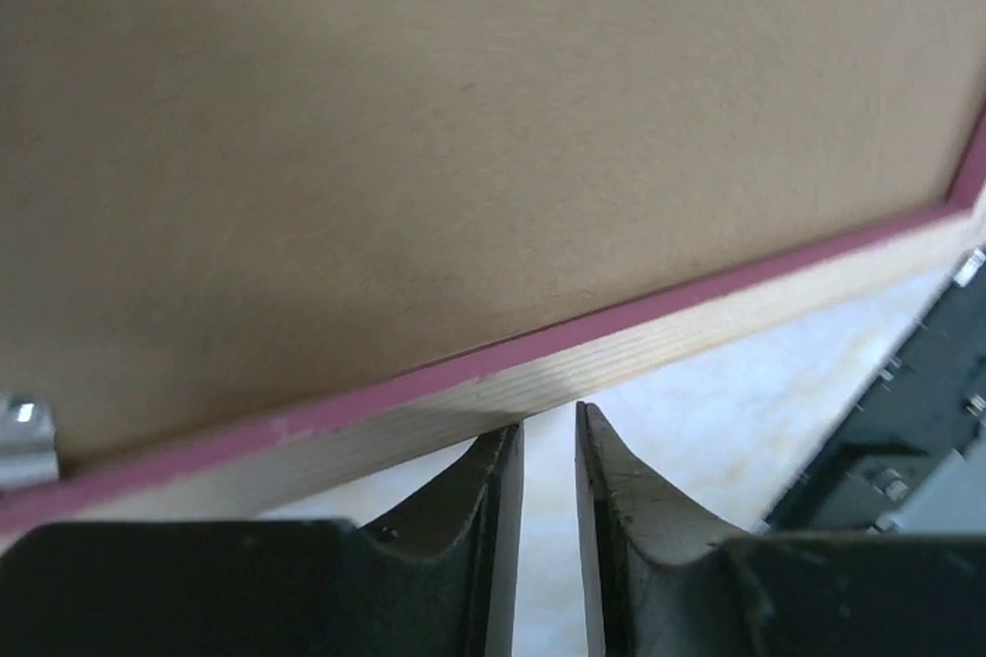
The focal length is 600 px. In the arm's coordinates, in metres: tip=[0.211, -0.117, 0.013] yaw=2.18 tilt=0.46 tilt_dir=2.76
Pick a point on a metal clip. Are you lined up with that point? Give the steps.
Metal clip: pixel (15, 411)
Spot straight below the gripper: (543, 403)
Gap right in the image ≈ -0.096 m
Gap up in the image ≈ 0.033 m
Image right, in the arm's axes = (cos(yaw), sin(yaw)) = (cos(2.18), sin(2.18)) = (-0.572, 0.820)
Image up, in the arm's axes = (-sin(yaw), cos(yaw)) = (-0.820, -0.572)
Move = gap right * image right + gap up * image up = -0.096 * (-0.572, 0.820) + 0.033 * (-0.820, -0.572) = (0.028, -0.098) m
Goal = tip + move = (0.211, -0.117) + (0.028, -0.098) = (0.239, -0.215) m
Distance to move = sqrt(0.028^2 + (-0.098)^2) = 0.102 m
Lined up (within 0.02 m)? 0.102 >= 0.02, so no
